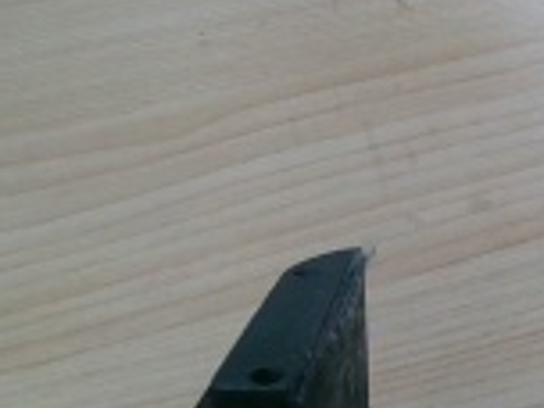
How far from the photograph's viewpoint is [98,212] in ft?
0.69

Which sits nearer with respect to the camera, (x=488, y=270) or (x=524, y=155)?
(x=488, y=270)

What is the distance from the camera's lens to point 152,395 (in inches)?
6.52

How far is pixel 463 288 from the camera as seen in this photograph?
16.6cm

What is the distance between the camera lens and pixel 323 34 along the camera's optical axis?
25.1 cm

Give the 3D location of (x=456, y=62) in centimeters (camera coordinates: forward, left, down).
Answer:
(22.6, -5.4, -4.2)

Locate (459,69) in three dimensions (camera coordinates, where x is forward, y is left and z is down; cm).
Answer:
(22.3, -5.4, -3.9)

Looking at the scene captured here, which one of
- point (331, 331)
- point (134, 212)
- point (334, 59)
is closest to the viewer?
point (331, 331)

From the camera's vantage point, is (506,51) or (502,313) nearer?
(502,313)

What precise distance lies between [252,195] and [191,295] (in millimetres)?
33

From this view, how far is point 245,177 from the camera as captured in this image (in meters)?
0.21

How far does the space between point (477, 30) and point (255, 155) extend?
81mm

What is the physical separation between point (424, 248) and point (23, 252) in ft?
0.32

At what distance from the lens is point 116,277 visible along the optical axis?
19.3 centimetres

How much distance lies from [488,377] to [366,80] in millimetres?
108

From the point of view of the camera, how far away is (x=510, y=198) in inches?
7.14

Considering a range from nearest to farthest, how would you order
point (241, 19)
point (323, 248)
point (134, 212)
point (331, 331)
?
point (331, 331) → point (323, 248) → point (134, 212) → point (241, 19)

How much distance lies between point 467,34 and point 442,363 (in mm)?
121

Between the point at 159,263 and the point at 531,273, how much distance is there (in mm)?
87

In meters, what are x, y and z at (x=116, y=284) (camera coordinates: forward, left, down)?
(0.191, 0.034, 0.019)

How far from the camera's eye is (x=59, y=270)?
199 mm

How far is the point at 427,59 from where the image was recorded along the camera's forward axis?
0.756ft

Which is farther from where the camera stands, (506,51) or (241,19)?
(241,19)
